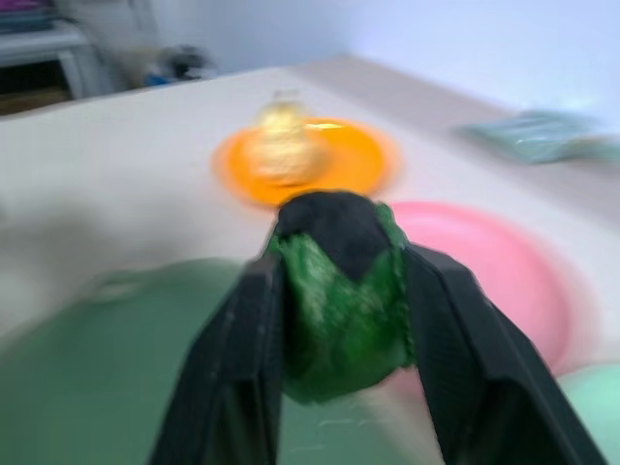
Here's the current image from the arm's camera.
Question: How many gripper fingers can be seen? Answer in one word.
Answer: Two

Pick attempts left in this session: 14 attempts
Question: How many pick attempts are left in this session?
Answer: There are 14 pick attempts left.

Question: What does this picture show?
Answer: A gripper holds a crinkly green object above a pale table with several colourful round plates or discs on it.

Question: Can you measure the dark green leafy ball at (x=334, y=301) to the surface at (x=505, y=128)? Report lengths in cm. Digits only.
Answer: 50

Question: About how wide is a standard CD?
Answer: About 12 centimetres

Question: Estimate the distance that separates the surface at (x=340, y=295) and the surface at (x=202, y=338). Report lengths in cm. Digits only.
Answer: 3

